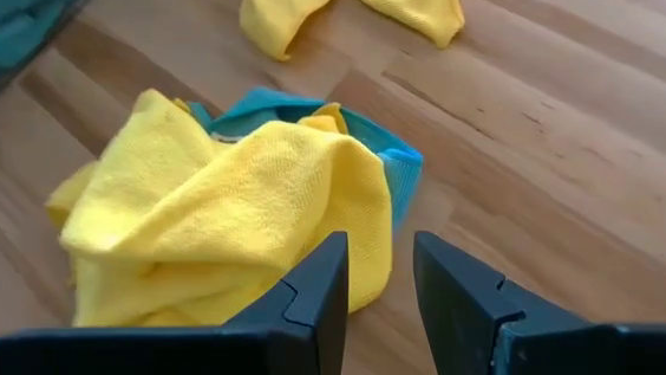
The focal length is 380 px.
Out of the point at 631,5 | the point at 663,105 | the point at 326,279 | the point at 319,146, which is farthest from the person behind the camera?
the point at 631,5

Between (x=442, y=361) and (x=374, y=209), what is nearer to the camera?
(x=442, y=361)

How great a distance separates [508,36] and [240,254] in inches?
8.94

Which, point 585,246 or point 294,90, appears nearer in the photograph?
point 585,246

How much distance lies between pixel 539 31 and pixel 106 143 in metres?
0.333

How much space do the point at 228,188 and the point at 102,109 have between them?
0.619ft

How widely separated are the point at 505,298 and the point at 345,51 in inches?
9.80

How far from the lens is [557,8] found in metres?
0.255

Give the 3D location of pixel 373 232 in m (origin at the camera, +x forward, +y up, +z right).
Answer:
(0.213, -0.025, 0.023)

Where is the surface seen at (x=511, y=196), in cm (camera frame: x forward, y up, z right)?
(22.9, -0.6, 11.0)

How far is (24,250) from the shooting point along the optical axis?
0.297 meters

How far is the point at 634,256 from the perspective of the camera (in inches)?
8.10

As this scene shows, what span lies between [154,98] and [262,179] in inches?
4.52

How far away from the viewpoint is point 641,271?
0.203m

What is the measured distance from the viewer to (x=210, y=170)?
208mm

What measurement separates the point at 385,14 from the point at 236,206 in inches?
7.32

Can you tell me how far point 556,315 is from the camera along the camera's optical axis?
0.198ft

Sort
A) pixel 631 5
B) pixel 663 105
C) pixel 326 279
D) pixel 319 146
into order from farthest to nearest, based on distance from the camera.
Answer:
pixel 631 5 > pixel 663 105 > pixel 319 146 > pixel 326 279

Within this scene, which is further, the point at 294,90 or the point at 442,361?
the point at 294,90

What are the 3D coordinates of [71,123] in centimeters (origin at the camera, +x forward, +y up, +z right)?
(32.2, 5.3, -21.5)

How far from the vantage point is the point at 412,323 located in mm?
223

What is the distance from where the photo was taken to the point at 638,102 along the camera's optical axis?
0.227 m

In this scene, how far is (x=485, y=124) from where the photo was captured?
244 mm
